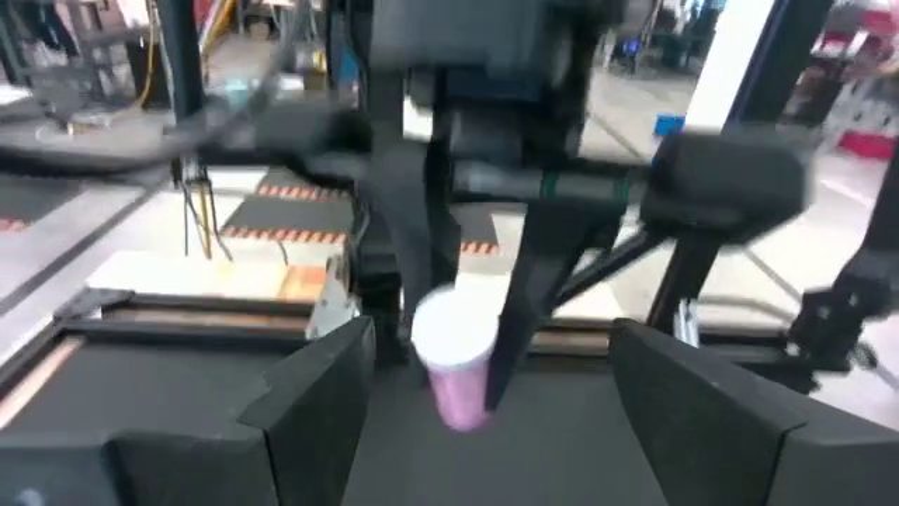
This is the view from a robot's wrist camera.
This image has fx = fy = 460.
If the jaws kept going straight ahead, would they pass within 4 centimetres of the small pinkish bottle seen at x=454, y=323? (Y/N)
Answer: Y
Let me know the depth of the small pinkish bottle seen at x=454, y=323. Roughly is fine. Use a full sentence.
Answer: Seen from the camera, the small pinkish bottle seen at x=454, y=323 lies at a depth of 14 centimetres.
